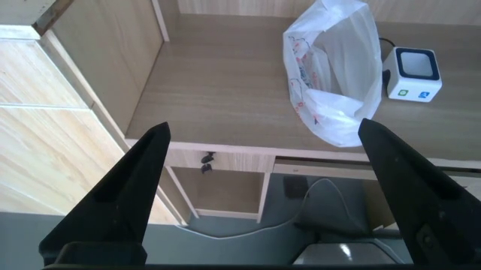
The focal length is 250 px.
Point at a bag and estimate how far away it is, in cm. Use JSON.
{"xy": [333, 63], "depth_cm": 61.3}
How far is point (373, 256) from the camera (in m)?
1.058
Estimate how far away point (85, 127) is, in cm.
47.6
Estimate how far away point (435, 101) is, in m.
0.584
